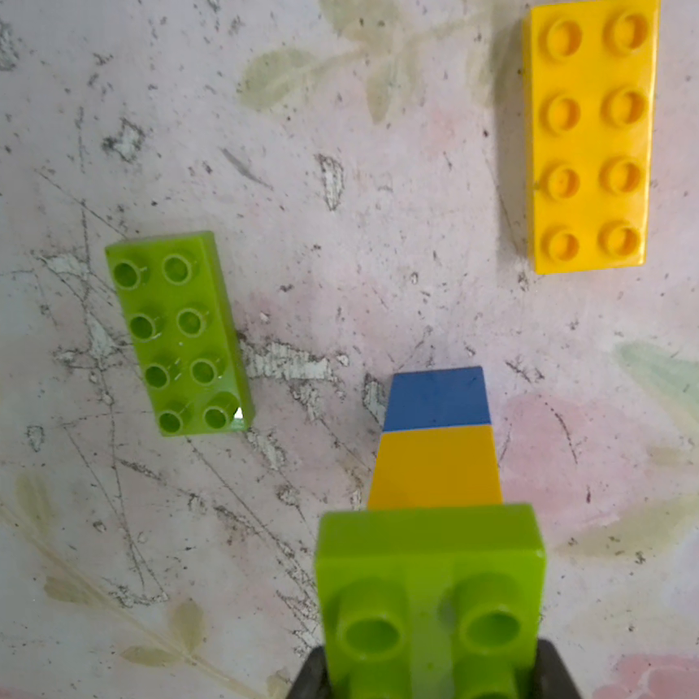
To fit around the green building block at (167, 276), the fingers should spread 34 millimetres.
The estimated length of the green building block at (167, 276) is 62 millimetres.
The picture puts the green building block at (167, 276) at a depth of 168 millimetres.
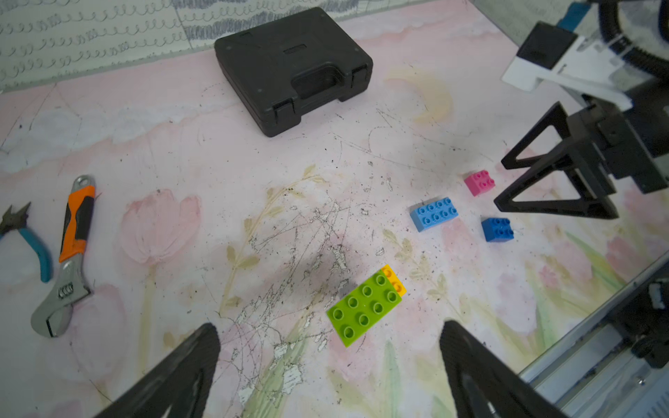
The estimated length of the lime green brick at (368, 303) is 63 millimetres.
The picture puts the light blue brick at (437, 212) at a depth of 362 millimetres.
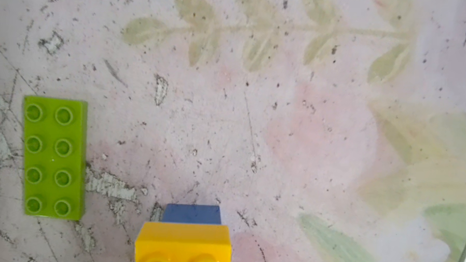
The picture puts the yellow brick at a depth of 113 millimetres.
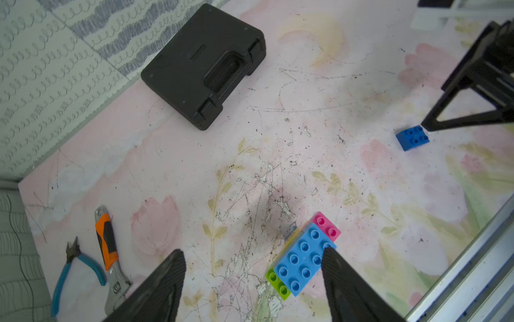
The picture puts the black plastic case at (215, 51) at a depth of 377 millimetres.
